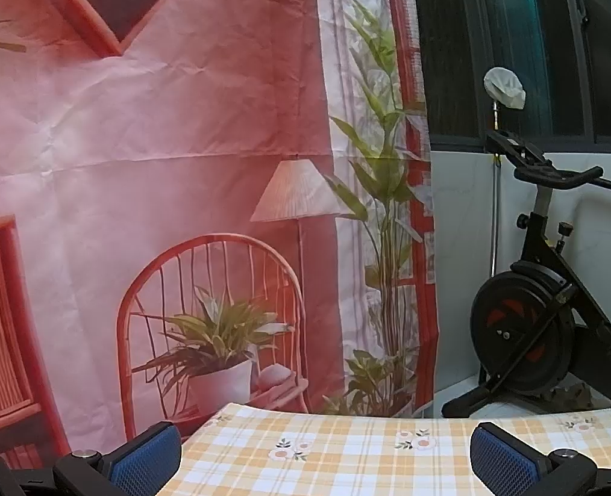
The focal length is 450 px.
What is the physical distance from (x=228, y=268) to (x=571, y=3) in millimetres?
1754

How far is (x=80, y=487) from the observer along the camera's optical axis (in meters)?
0.074

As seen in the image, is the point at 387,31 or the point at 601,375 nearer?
the point at 387,31

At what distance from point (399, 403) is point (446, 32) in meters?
1.640

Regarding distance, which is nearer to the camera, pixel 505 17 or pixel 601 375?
pixel 601 375

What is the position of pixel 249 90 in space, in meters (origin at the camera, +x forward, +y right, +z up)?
(0.819, -0.106, 0.302)

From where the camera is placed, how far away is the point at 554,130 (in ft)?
5.596

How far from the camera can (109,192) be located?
65.6 centimetres

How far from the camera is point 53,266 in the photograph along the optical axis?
59.9cm

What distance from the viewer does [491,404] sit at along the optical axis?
156.6 cm

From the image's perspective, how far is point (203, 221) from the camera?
0.773 meters

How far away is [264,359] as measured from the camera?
87.4 cm

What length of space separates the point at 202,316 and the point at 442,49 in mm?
1688

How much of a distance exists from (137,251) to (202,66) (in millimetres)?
345

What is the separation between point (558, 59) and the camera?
5.321 ft

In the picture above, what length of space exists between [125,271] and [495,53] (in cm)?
191.6

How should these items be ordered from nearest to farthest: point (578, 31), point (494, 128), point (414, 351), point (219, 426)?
point (219, 426) < point (414, 351) < point (578, 31) < point (494, 128)

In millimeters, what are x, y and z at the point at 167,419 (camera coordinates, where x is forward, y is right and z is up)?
(732, -250, -297)

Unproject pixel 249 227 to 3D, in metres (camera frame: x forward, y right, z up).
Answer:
(0.836, -0.103, 0.040)

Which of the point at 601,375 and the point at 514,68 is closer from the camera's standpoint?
the point at 601,375

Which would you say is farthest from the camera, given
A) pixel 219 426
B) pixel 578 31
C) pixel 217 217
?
pixel 578 31

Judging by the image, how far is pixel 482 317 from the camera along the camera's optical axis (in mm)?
1627

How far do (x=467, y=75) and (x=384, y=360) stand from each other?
1.451m
